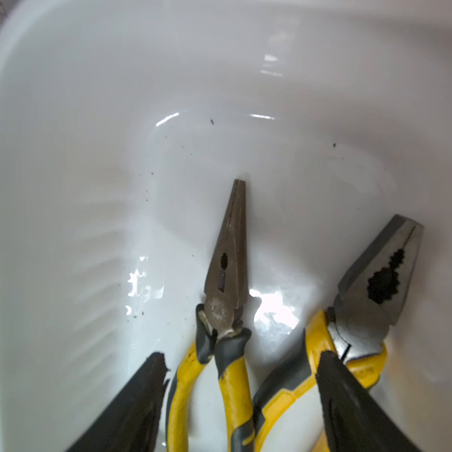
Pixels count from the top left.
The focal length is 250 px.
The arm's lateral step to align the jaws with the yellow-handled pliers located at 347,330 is 4 cm right.
